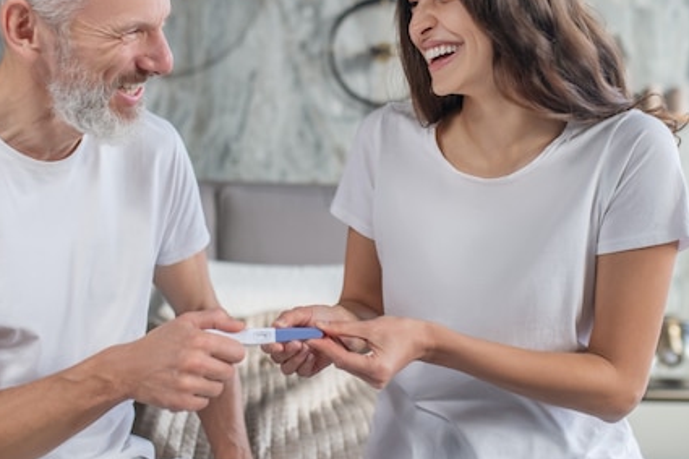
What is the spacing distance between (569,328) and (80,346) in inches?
27.2

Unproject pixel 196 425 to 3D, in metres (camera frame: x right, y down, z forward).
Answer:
(-0.32, 0.42, 2.11)

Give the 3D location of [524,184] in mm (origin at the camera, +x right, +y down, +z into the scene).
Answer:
(262, -66, 1416)

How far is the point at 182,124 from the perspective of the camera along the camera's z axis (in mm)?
3720

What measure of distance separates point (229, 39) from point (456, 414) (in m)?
2.57

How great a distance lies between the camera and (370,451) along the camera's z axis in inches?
58.7

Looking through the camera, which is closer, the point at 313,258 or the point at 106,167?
the point at 106,167

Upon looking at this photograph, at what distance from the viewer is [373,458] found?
4.83ft

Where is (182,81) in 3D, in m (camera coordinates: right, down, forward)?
(-0.62, -0.57, 3.70)

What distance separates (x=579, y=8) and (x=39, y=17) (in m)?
0.80

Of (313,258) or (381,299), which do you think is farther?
(313,258)

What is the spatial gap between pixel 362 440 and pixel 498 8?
1.03 meters

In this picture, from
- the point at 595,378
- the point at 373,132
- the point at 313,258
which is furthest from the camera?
the point at 313,258

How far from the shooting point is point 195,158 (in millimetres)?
3717

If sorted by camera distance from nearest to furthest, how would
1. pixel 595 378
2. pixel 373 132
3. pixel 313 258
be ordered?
pixel 595 378
pixel 373 132
pixel 313 258

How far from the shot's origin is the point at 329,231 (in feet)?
11.4

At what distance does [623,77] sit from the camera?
150 cm

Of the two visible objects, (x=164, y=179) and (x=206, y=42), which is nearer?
(x=164, y=179)

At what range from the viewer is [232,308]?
2.81 meters

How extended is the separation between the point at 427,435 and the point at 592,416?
9.1 inches

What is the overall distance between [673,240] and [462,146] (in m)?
0.35

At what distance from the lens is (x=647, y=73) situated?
151 inches

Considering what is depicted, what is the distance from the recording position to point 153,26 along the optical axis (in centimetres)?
139
